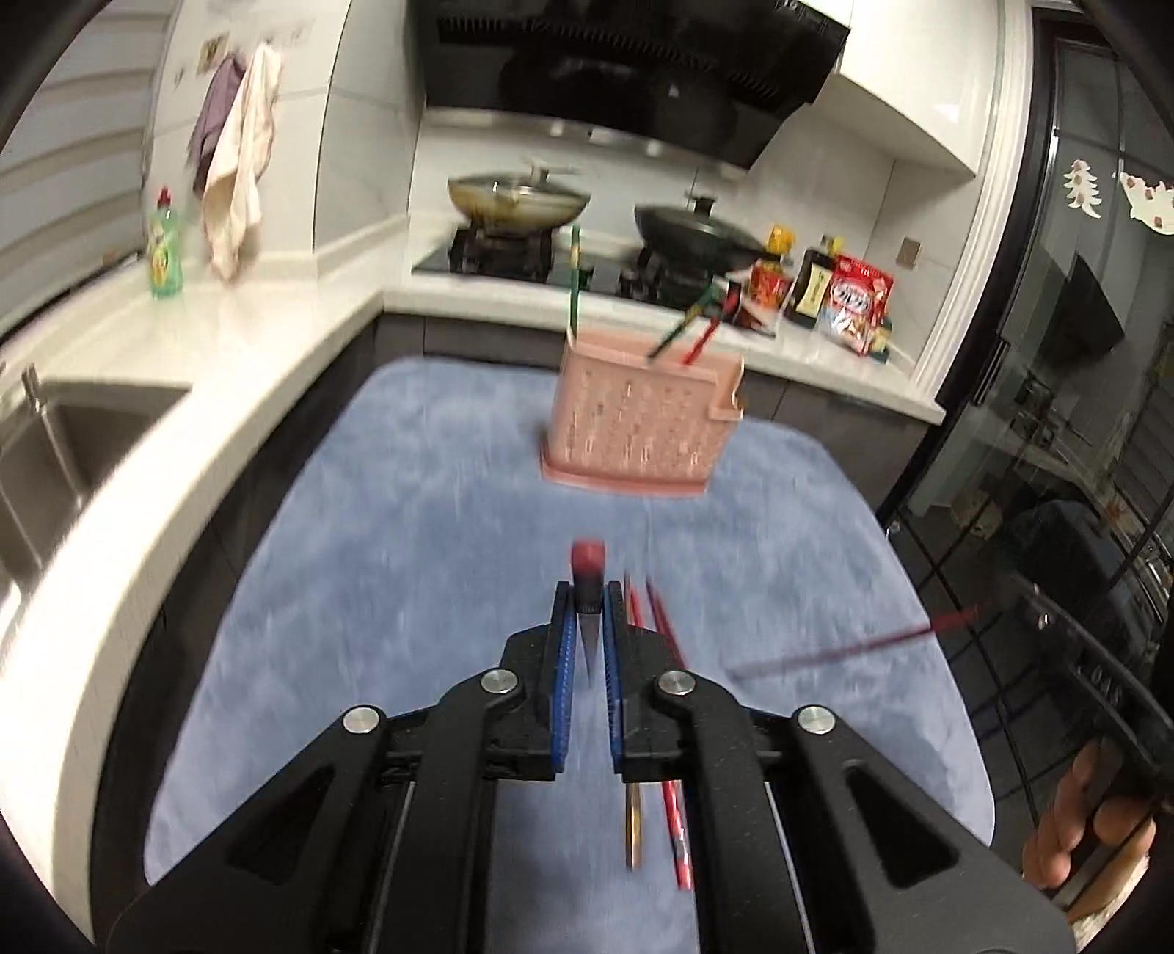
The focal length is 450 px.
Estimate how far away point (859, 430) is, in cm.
93.4
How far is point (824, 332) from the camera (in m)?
1.06
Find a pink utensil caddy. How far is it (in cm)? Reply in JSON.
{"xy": [633, 425], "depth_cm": 42.1}
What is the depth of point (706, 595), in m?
0.38
